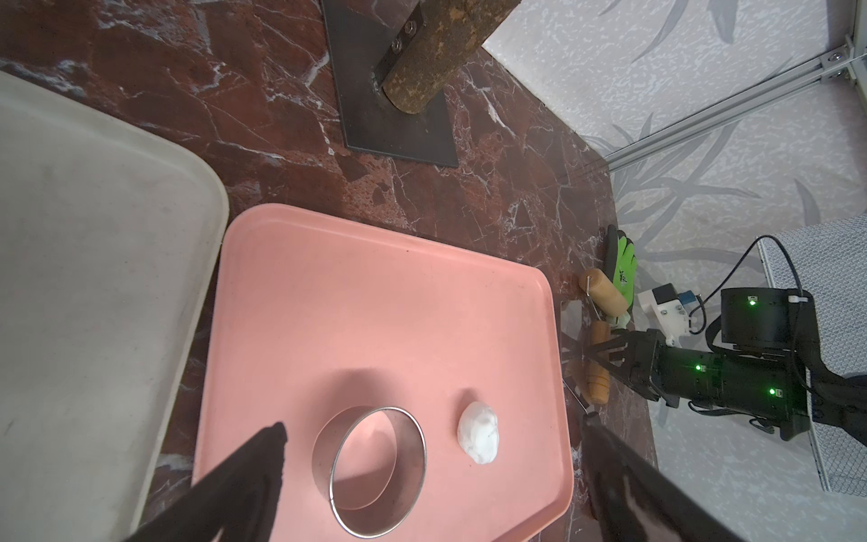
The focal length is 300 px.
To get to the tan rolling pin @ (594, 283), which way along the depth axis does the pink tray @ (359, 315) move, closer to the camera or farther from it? farther
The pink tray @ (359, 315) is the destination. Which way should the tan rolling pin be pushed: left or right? left
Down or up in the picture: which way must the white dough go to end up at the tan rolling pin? up
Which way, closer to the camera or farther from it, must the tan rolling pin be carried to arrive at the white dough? closer
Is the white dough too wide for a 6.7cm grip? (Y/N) N
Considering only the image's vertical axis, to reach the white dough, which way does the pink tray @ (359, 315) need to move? down
